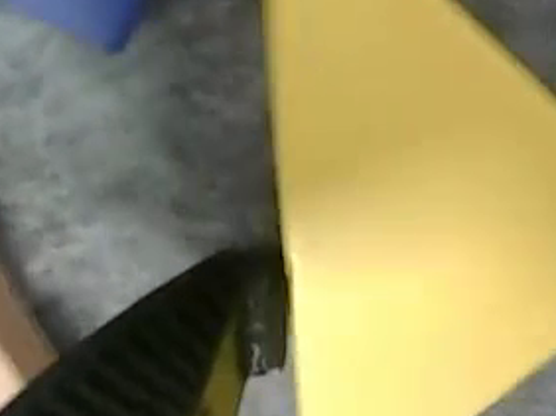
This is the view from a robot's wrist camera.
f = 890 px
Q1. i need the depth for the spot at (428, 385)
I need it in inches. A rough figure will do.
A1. 5 inches

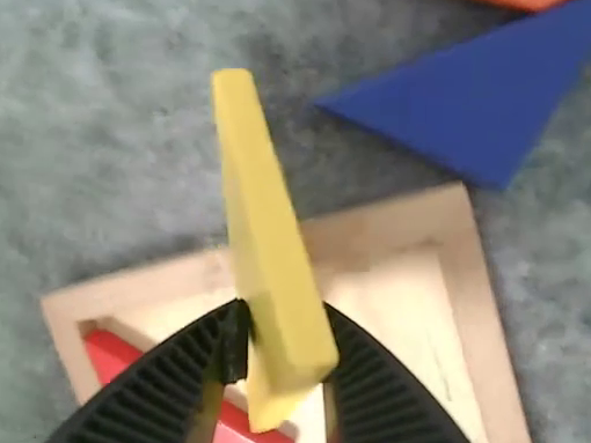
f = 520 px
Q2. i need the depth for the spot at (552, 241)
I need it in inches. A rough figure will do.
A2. 5 inches

